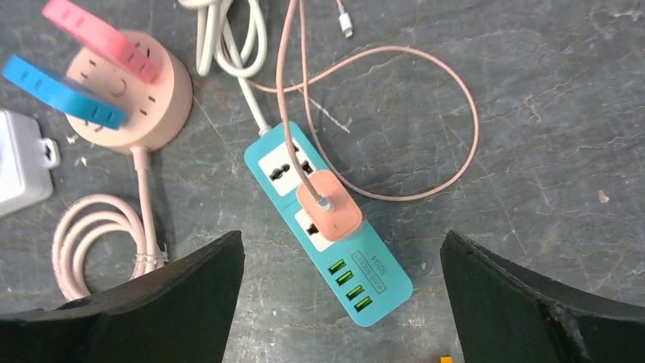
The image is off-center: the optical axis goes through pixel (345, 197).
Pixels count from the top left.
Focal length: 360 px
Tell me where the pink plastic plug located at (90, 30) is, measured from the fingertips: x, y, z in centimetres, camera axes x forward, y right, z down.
(8.2, -16.7, -12.7)
